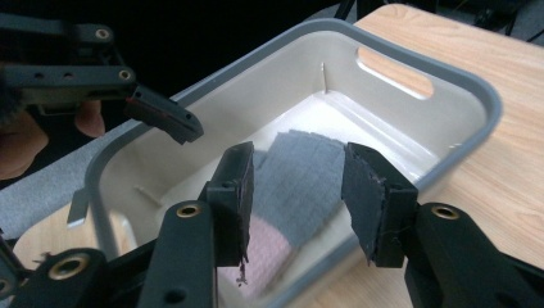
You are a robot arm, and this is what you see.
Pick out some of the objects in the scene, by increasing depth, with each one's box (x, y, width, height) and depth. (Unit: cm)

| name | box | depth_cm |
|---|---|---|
| gray cloth | [253, 131, 91, 117] | 25.0 |
| gray cloth | [0, 121, 139, 118] | 130.0 |

